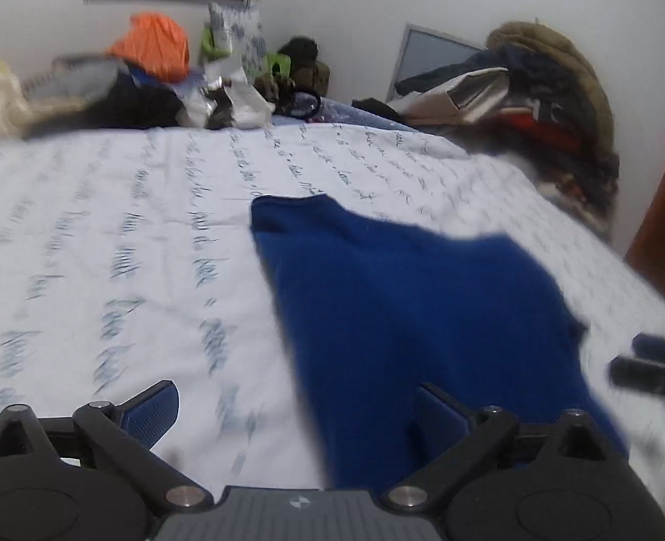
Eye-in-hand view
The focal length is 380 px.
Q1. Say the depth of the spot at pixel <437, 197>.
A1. about 0.521 m

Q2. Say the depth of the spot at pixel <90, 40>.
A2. about 1.456 m

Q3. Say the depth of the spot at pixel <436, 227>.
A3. about 0.435 m

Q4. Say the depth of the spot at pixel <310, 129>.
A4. about 0.671 m

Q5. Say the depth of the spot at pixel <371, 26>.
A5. about 2.219 m

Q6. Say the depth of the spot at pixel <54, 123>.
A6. about 0.495 m

